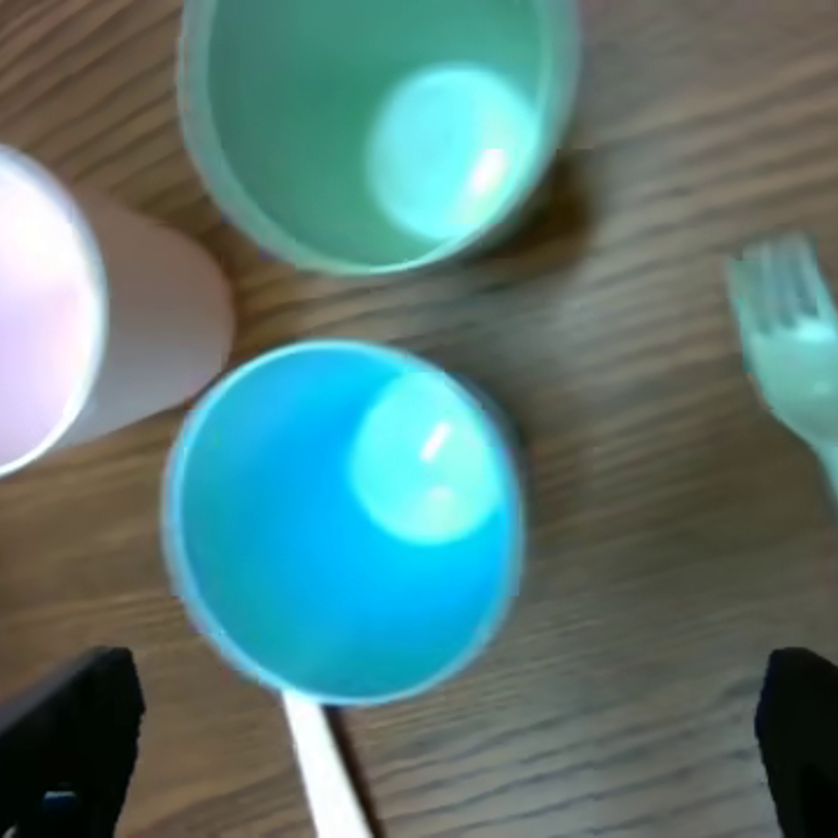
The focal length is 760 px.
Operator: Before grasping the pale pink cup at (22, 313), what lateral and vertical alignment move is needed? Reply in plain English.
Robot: Jog 108 millimeters to the left and 15 millimeters up.
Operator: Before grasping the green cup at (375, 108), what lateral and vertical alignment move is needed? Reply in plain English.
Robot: Jog 19 millimeters to the left and 62 millimeters up.
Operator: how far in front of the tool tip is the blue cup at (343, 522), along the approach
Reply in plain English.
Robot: The blue cup at (343, 522): 121 millimeters.
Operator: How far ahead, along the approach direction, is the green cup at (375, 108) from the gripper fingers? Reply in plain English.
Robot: Approximately 166 millimeters.
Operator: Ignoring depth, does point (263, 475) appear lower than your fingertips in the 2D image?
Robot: No.
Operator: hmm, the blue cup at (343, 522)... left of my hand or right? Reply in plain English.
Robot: That's left.
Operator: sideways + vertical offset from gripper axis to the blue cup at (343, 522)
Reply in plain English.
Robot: The alignment correction needed for the blue cup at (343, 522) in the gripper's own frame is 29 millimeters to the left and 52 millimeters down.
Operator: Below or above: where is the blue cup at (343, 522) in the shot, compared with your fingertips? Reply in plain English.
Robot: In the shot, the blue cup at (343, 522) is above the fingertips.
